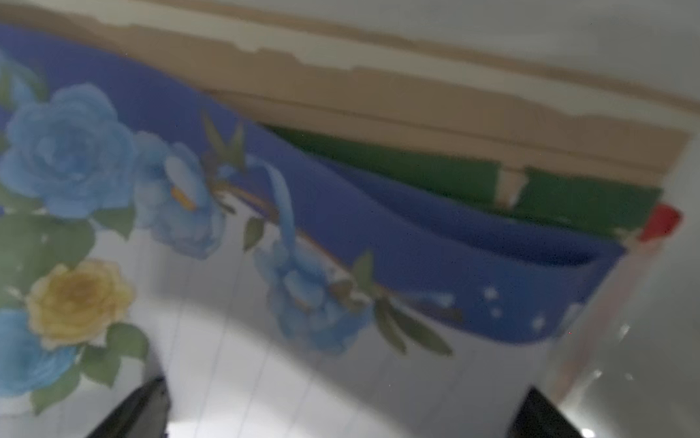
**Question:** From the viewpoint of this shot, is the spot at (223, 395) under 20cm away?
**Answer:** Yes

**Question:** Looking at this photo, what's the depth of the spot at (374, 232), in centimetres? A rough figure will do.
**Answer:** Maybe 8cm.

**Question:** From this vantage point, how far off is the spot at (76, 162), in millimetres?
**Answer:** Approximately 74mm.

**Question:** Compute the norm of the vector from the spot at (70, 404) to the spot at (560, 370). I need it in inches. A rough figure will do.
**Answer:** Approximately 4in.

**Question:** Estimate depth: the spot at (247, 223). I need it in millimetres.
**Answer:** About 77mm.

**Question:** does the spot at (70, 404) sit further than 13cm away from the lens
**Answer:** No

